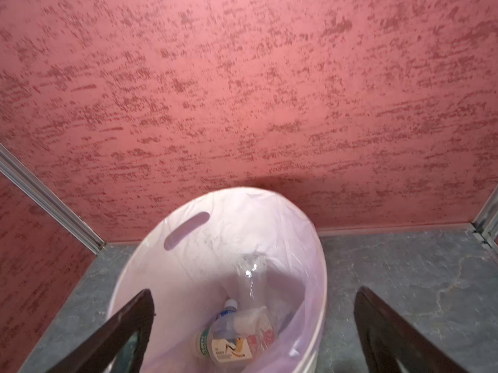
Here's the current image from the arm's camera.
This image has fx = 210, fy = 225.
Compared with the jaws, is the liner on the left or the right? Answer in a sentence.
The answer is left.
